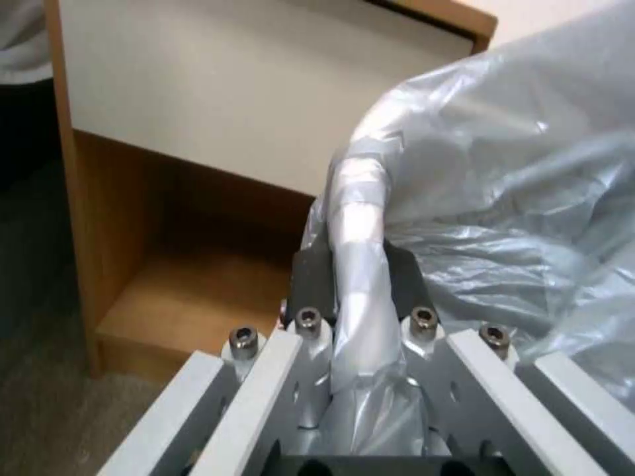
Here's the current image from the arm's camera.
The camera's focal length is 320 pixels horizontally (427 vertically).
The point at (148,38) further away than the point at (92,331)?
Answer:
Nope
What's the distance from my viewpoint to the point at (19,236)?
Answer:
44.3 cm
distance from camera to the point at (557,375)?
Answer:
7.6 cm
Depth to the point at (385,79), please.
Answer:
29.4 cm
For this image, determine the depth of the point at (57,63).
Answer:
29.6 cm
Depth to the point at (133,145), please.
Answer:
32.3 cm
